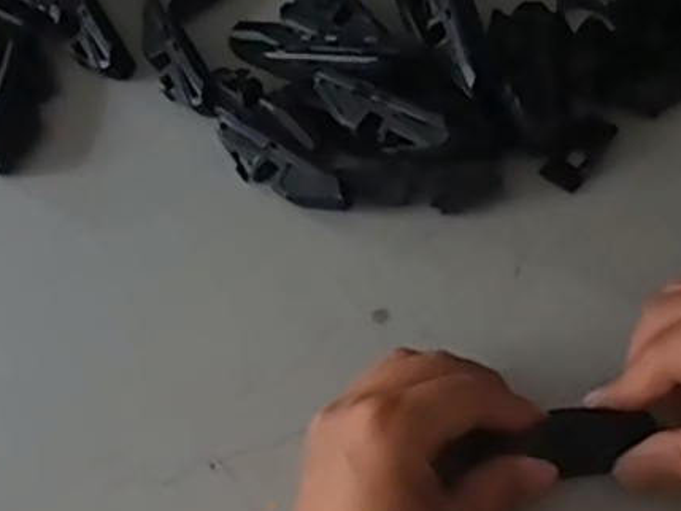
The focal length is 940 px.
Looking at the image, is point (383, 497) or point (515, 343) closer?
point (383, 497)

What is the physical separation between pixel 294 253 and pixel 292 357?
0.167 feet

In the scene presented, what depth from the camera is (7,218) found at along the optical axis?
44.4 centimetres

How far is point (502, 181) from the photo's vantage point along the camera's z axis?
41.7 centimetres

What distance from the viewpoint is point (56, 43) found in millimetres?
473

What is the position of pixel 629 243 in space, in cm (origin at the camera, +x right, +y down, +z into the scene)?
(12.4, -0.5, 39.8)

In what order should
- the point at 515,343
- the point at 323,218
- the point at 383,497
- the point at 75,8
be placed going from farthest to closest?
the point at 75,8 > the point at 323,218 > the point at 515,343 > the point at 383,497

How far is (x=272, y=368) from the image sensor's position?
1.295ft

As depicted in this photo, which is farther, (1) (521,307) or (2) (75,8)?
(2) (75,8)

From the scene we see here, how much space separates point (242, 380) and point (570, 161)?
6.88 inches

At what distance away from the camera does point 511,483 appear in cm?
33.6

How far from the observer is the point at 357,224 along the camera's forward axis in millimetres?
421

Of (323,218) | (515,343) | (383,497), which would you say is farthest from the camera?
(323,218)

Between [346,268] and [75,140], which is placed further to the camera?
[75,140]

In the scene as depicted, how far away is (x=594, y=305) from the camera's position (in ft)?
1.267

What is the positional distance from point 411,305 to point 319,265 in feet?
0.155

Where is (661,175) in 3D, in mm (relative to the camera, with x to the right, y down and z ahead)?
(143, -36, 411)

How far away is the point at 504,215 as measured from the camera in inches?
16.16

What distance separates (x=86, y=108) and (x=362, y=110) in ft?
0.489

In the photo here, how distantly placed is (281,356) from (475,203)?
0.350ft

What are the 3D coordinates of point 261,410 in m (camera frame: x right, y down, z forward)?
(-0.032, 0.062, 0.387)

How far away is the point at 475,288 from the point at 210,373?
0.381 ft

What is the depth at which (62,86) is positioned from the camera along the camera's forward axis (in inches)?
18.53
